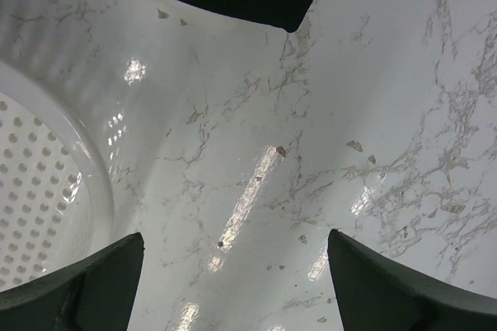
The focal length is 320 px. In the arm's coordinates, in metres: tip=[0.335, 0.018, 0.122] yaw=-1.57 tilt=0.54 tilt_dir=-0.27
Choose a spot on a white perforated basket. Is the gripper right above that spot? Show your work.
White perforated basket: at (41, 197)
Spot straight below the gripper: (213, 173)
Offset right in the image: about -0.126 m
Offset up in the image: about -0.011 m
Image right, in the arm's axes = (cos(yaw), sin(yaw)) = (cos(-1.57), sin(-1.57)) = (0.001, -1.000)
Image up, in the arm's axes = (-sin(yaw), cos(yaw)) = (1.000, 0.001)
Move = offset right * image right + offset up * image up = -0.126 * (0.001, -1.000) + (-0.011) * (1.000, 0.001) = (-0.011, 0.126) m
Target = tip + move = (0.335, 0.018) + (-0.011, 0.126) = (0.324, 0.144) m
Length of the move = sqrt((-0.011)^2 + 0.126^2) = 0.126 m
Lined up (within 0.02 m)? 0.126 >= 0.02, so no
